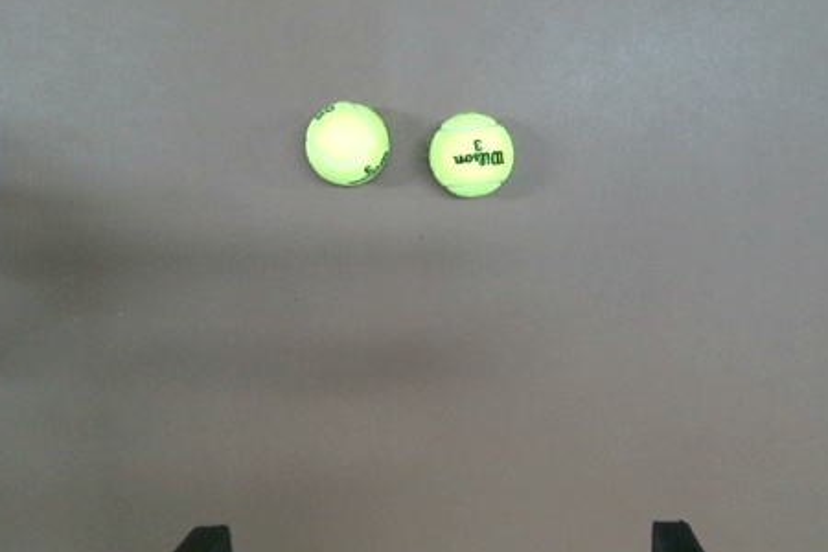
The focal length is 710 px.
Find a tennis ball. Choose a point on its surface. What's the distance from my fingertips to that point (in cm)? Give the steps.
Where the fingertips would meet: at (443, 536), depth ≈ 16.4 cm
Tennis ball: at (471, 149), depth ≈ 55.7 cm
Ahead = object depth - fingertip depth = 55.7 - 16.4 = 39.3 cm
Right of the fingertips ≈ -0.3 cm
Down from the fingertips ≈ -15.9 cm
Straight-line distance = sqrt(ahead^2 + right^2 + down^2) = sqrt(39.3^2 + (-0.3)^2 + (-15.9)^2) = 42.4 cm
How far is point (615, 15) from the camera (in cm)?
59.4
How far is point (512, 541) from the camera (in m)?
0.685
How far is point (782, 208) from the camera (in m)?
0.620
